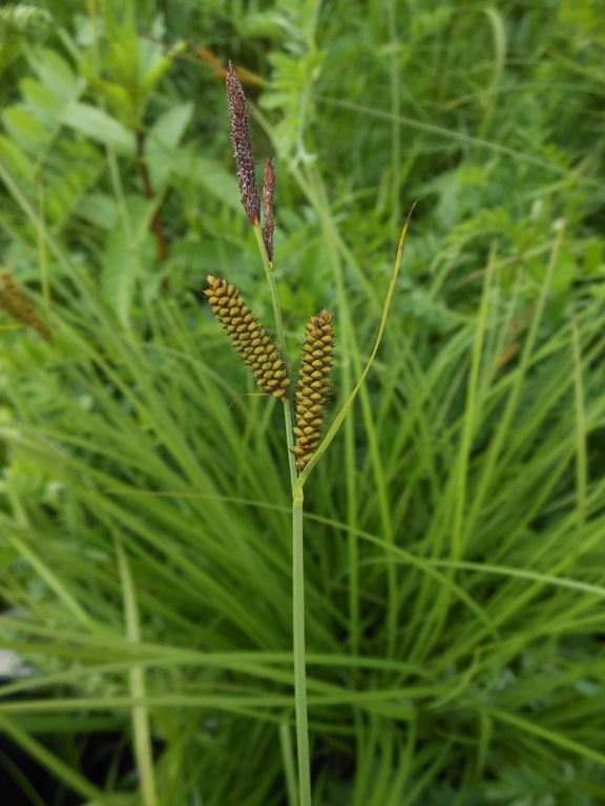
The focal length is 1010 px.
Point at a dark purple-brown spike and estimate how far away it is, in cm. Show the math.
Pixel: (243, 146)
Edge pixels: (230, 62), (255, 226)
Size in pixels = sqrt((255 - 230)^2 + (226 - 62)^2) = 166 px
True size ≈ 2.5 cm
Depth = focal length * true size / size in pixels = 1010 * 2.5 / 166 = 15.2 cm
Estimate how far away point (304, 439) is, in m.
0.158
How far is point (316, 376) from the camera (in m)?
0.152
